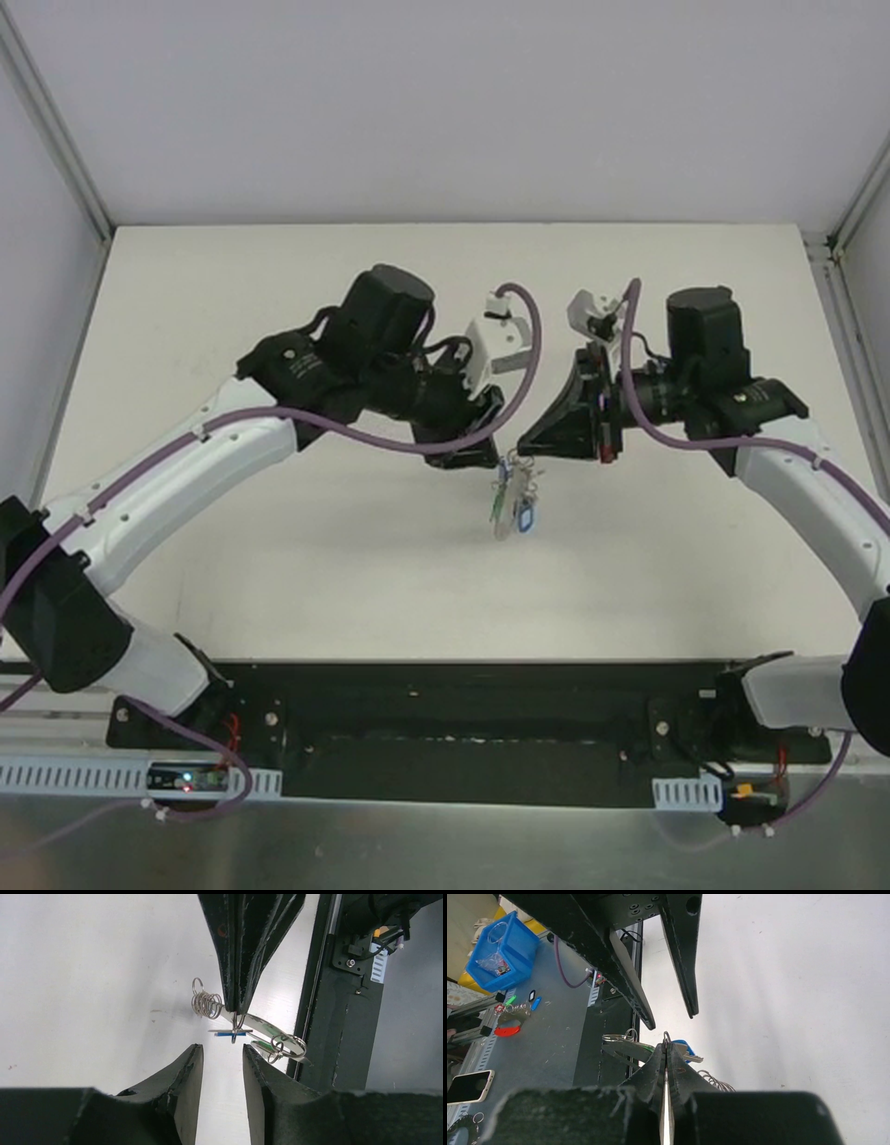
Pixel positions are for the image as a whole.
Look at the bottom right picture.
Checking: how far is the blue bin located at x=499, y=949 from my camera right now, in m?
Approximately 0.671 m.
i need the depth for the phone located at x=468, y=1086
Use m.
Approximately 0.589 m.
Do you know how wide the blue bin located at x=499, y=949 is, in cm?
Approximately 24.9 cm.
